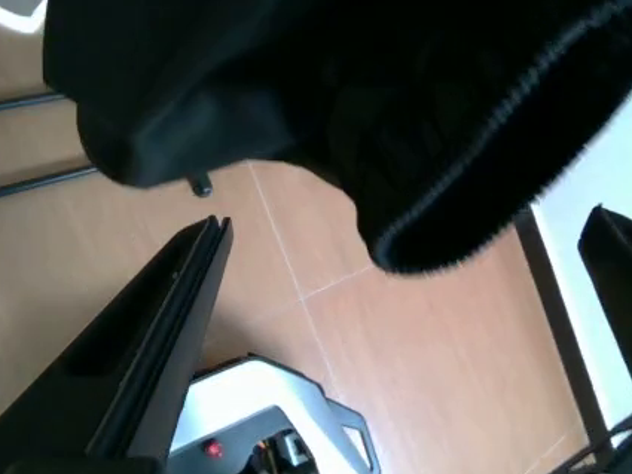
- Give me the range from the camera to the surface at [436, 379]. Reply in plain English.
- The range from the camera to the surface at [436, 379] is 4.5 feet.
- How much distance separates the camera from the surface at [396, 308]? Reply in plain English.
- The camera depth at the surface at [396, 308] is 4.4 feet.
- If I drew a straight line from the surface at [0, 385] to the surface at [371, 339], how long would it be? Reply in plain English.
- From the surface at [0, 385] to the surface at [371, 339] it is 2.6 feet.
